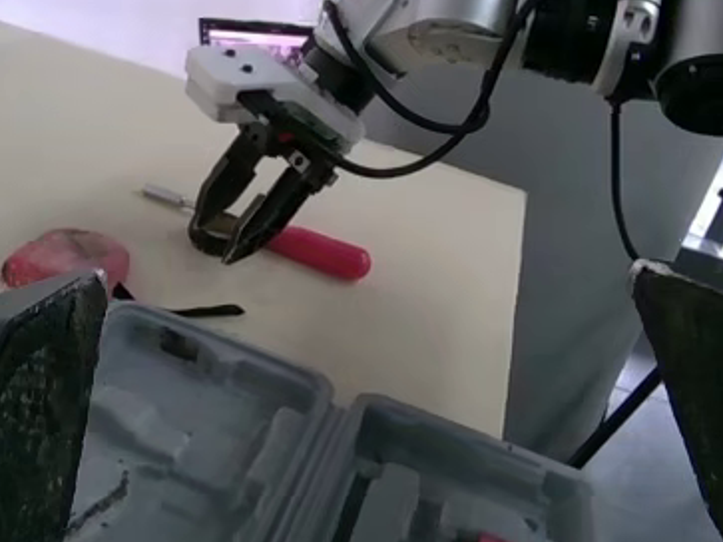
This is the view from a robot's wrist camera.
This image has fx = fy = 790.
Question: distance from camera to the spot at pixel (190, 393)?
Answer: about 34.0cm

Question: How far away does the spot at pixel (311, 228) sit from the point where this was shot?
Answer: about 53.8cm

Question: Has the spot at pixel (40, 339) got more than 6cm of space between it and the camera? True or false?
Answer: true

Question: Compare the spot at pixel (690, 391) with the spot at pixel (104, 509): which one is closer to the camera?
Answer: the spot at pixel (690, 391)

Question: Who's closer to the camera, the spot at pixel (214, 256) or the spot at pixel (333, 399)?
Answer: the spot at pixel (333, 399)

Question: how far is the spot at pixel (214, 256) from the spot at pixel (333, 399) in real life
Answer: about 15.4cm

